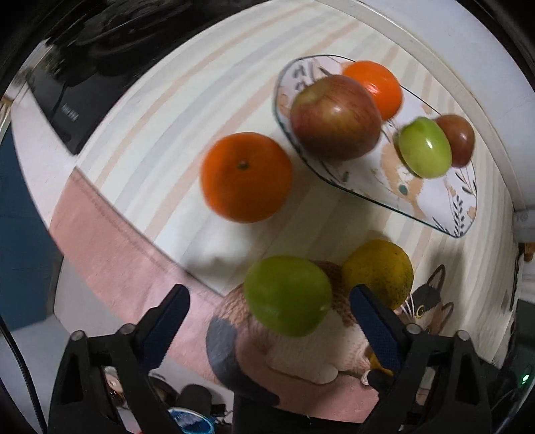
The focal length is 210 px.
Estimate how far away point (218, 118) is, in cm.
16.3
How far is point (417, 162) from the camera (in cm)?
14.4
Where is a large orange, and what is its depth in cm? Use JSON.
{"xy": [246, 171], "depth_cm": 11.4}
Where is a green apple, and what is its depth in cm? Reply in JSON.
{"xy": [288, 292], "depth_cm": 11.4}
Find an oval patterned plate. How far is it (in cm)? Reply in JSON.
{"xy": [444, 202], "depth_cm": 17.5}
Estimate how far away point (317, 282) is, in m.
0.118
